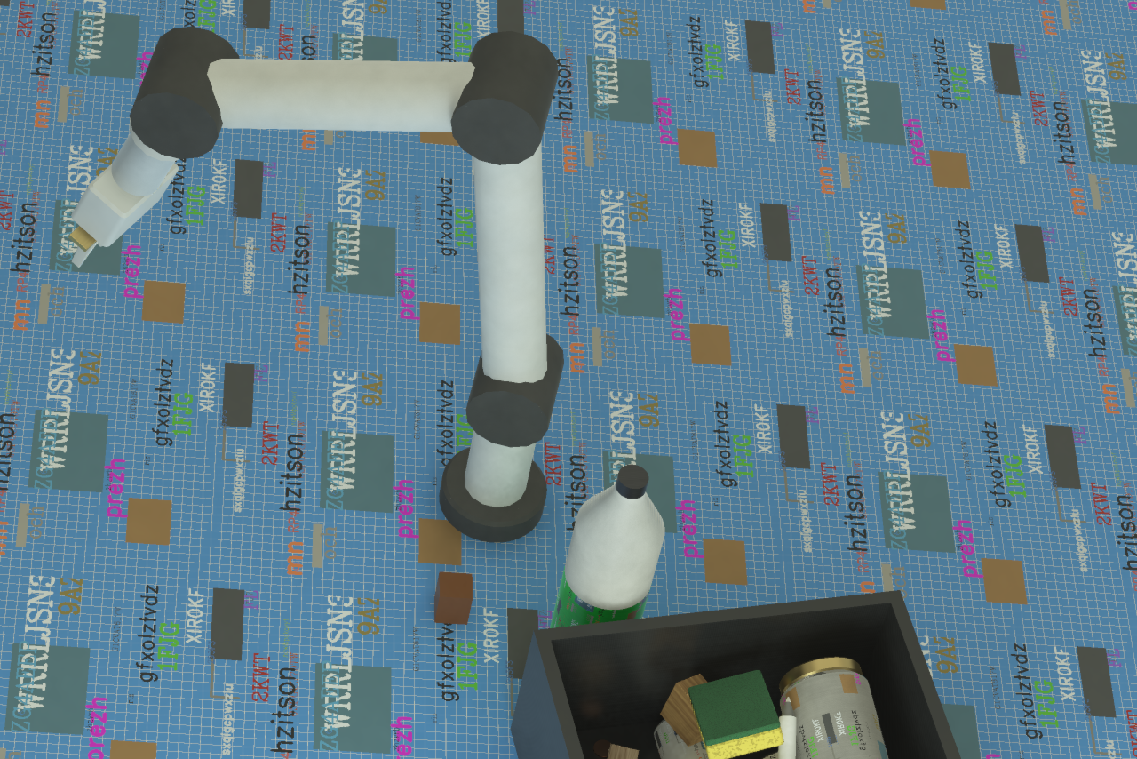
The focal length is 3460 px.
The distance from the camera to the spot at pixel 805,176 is 406 centimetres.
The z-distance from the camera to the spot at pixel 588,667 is 341 centimetres.
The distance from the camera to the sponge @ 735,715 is 333 centimetres.
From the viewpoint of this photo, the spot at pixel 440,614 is 355 centimetres away.
